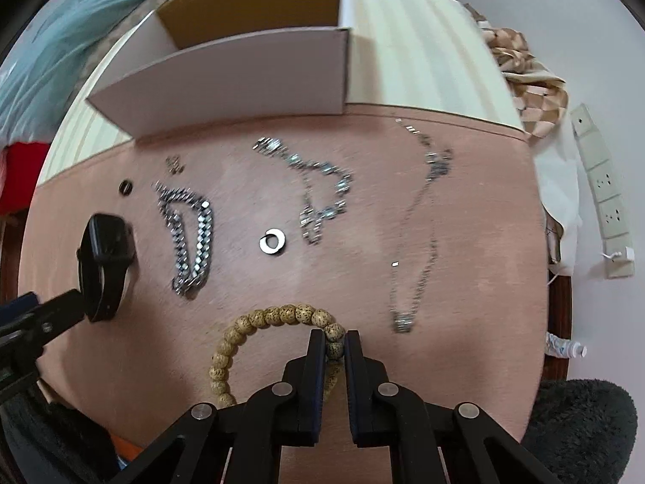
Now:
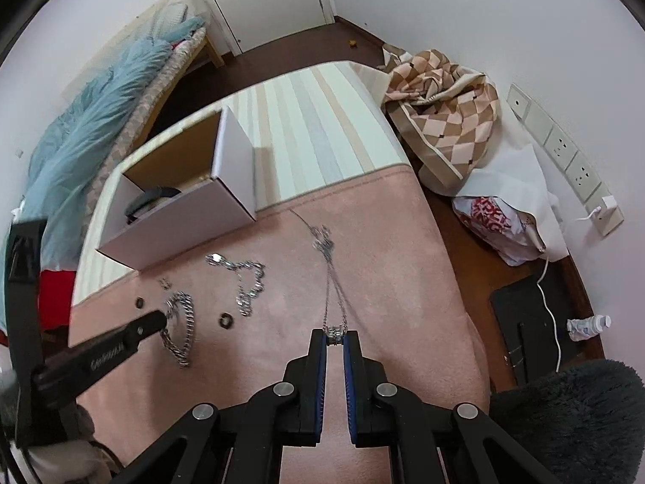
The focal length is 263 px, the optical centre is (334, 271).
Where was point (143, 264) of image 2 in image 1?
[147, 130]
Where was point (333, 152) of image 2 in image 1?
[454, 81]
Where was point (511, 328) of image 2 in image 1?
hidden
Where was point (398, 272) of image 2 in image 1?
[511, 249]
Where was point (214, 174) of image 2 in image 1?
[341, 24]
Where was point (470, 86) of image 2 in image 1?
[543, 83]
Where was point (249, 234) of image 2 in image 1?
[332, 127]
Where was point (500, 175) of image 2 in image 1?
[544, 175]
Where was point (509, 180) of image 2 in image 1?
[550, 184]
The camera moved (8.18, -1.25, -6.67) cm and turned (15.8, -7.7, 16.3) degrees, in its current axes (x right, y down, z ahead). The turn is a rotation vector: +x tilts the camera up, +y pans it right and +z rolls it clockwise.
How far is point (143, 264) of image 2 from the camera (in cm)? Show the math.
In image 1: (147, 130)
Lens distortion: too large to triangulate
Depth ≈ 25.0 cm
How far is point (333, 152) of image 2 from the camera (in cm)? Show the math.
In image 1: (454, 81)
Lens distortion: too large to triangulate
Depth ≈ 25.4 cm
